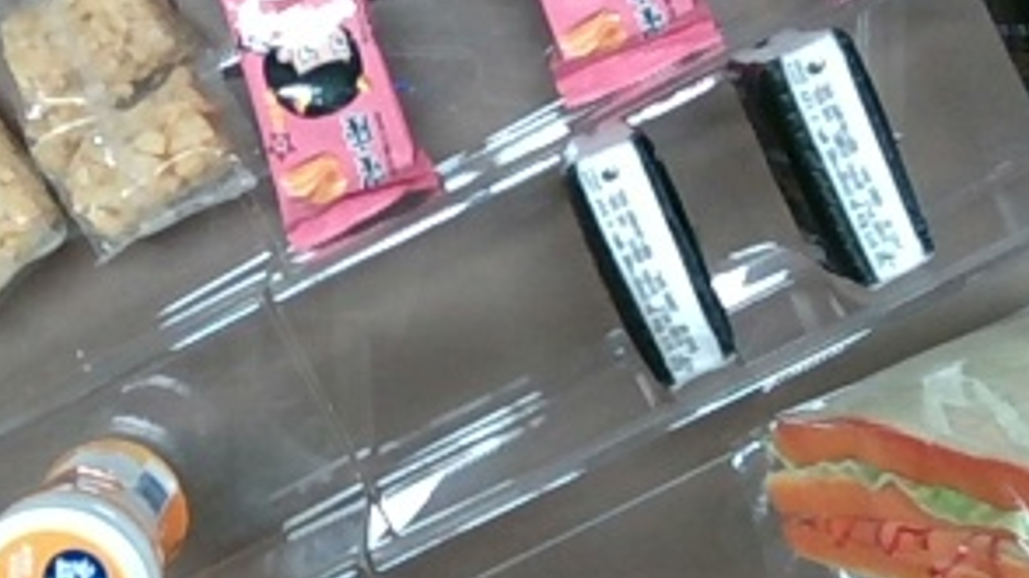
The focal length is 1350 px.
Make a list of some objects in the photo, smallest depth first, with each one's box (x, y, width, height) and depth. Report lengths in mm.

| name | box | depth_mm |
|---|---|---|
| black and white package | [732, 28, 199, 259] | 387 |
| black and white package | [567, 126, 168, 263] | 393 |

